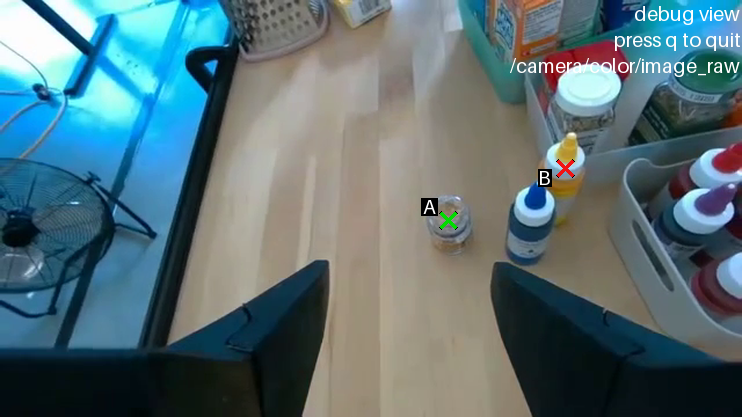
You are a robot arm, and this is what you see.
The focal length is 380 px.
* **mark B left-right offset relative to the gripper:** right by 5.2 in
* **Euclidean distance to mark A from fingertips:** 8.9 in
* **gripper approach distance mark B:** 7.1 in
